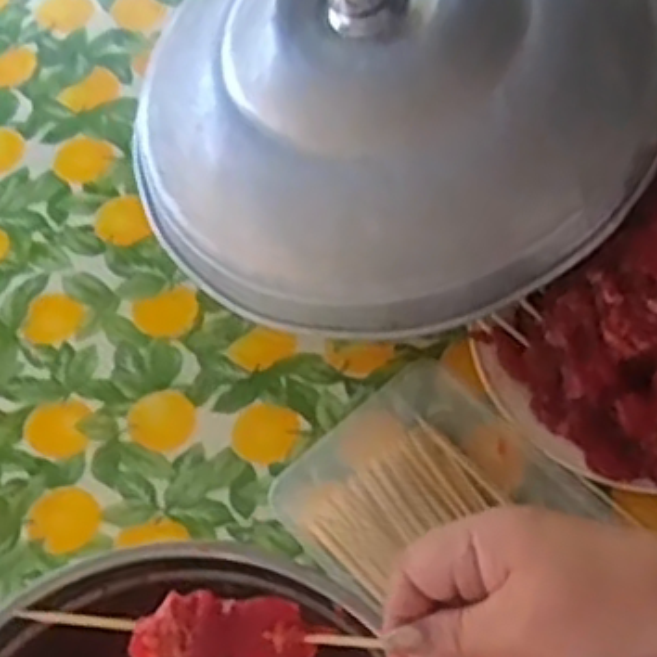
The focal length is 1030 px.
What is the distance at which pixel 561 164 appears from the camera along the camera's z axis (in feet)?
2.095

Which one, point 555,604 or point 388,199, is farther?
point 388,199

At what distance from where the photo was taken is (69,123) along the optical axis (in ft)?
2.865

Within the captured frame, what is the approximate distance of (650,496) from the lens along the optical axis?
26.69 inches

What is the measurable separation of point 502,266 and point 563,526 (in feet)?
0.818

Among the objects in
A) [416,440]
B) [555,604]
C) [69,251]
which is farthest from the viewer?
[69,251]

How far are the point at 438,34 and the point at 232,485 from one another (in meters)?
0.318

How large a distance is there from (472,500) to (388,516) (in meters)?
0.058

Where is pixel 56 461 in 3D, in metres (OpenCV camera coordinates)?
(-0.189, 0.093, 0.720)

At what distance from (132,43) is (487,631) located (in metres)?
0.672

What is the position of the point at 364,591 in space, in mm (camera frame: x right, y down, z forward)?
(23, 170, 653)

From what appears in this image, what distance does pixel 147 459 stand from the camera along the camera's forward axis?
2.355 feet

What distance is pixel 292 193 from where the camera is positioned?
0.645m

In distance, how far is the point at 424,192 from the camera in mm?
627

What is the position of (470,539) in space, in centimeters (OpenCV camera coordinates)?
(5.8, 8.6, 41.4)

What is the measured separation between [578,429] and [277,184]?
0.249 m

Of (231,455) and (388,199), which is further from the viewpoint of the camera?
(231,455)

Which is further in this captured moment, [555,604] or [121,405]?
[121,405]

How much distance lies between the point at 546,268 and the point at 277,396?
0.724 ft

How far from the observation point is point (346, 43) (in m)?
0.646

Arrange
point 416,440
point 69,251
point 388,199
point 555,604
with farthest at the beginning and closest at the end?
point 69,251
point 416,440
point 388,199
point 555,604

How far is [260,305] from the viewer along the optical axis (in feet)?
2.194

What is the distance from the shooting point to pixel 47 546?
0.686 m
